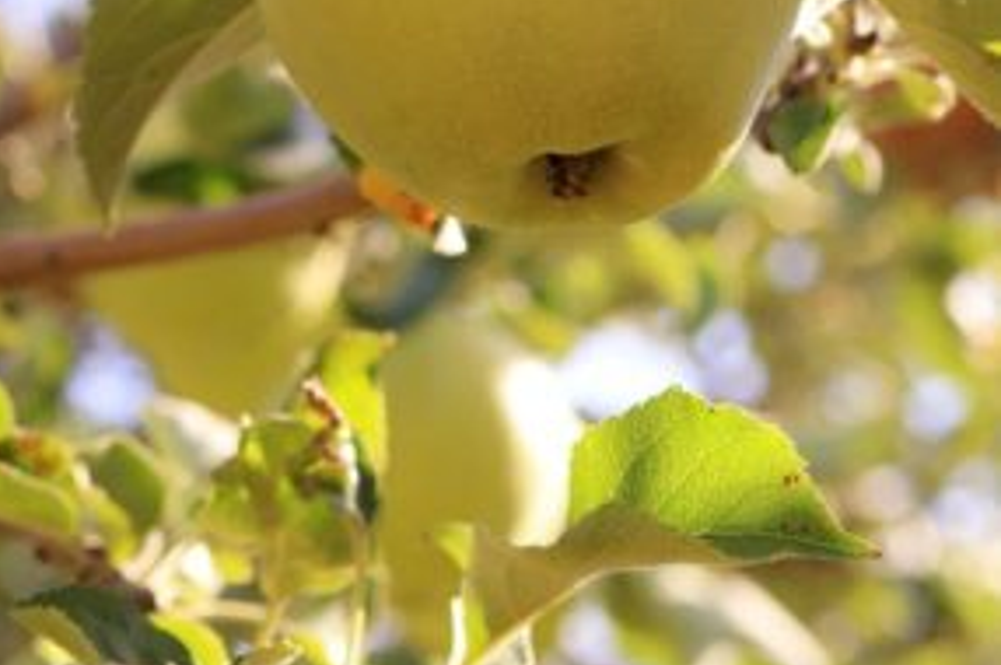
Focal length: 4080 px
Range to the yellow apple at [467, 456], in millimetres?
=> 778 millimetres.
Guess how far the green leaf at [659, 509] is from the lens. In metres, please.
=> 0.550 metres.
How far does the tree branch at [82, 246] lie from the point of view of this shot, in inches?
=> 28.3 inches.
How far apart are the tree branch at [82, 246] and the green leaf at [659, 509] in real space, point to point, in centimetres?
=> 19.2 centimetres.
